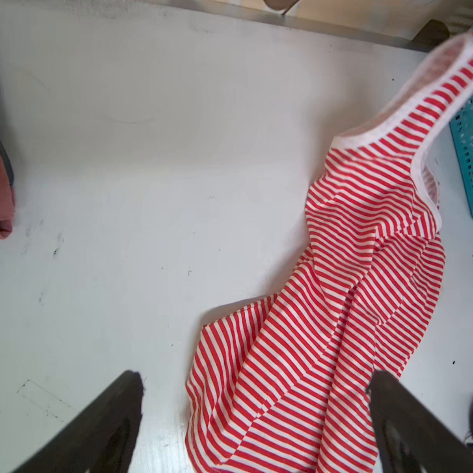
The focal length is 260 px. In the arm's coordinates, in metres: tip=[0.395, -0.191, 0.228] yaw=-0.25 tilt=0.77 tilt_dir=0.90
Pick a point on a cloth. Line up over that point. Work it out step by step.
Cloth: pixel (285, 363)
Where the gripper would land: (184, 327)
Error right in the image: about 0.112 m
Error up in the image: about -0.040 m
Image right, in the arm's axes = (cos(yaw), sin(yaw)) = (cos(-0.25), sin(-0.25)) = (0.969, -0.247)
Image up, in the arm's axes = (-sin(yaw), cos(yaw)) = (0.247, 0.969)
Move = error right * image right + error up * image up = 0.112 * (0.969, -0.247) + (-0.040) * (0.247, 0.969) = (0.099, -0.066) m
New position = tip + move = (0.395, -0.191) + (0.099, -0.066) = (0.494, -0.257) m
Distance to move = sqrt(0.099^2 + (-0.066)^2) = 0.119 m
Lined up before moving (within 0.02 m)? 0.119 >= 0.02, so no
